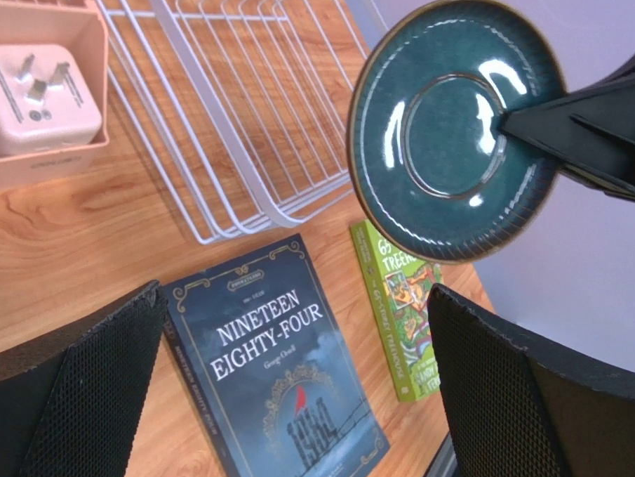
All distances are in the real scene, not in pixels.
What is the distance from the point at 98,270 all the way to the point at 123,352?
0.209 meters

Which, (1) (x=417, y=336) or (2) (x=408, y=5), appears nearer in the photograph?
(1) (x=417, y=336)

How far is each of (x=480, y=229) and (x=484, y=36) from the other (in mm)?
105

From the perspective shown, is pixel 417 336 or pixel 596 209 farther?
pixel 596 209

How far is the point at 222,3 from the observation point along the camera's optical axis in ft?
1.598

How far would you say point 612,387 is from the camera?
0.072 m

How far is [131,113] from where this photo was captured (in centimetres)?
35.2

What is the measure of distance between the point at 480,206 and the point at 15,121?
0.258 metres

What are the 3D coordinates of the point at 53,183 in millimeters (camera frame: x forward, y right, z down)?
(293, -175, -36)

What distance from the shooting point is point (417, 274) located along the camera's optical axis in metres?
0.549

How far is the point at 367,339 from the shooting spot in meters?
0.480

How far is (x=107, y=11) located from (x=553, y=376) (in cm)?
41.5

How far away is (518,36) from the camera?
0.819ft

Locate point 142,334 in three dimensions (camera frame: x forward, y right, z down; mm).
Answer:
(125, -49, 27)

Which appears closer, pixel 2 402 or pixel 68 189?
pixel 2 402

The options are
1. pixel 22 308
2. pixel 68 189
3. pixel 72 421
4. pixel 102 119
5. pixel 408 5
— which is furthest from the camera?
pixel 408 5

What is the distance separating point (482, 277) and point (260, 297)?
53.8cm

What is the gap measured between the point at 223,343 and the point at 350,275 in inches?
7.86

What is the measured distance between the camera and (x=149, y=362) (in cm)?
13.3

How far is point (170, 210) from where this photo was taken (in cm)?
35.4

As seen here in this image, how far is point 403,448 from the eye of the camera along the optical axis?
462 mm

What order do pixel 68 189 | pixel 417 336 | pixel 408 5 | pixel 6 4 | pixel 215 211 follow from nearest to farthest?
1. pixel 6 4
2. pixel 68 189
3. pixel 215 211
4. pixel 417 336
5. pixel 408 5

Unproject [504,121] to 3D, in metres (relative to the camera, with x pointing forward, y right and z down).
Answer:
(0.259, 0.105, -0.065)
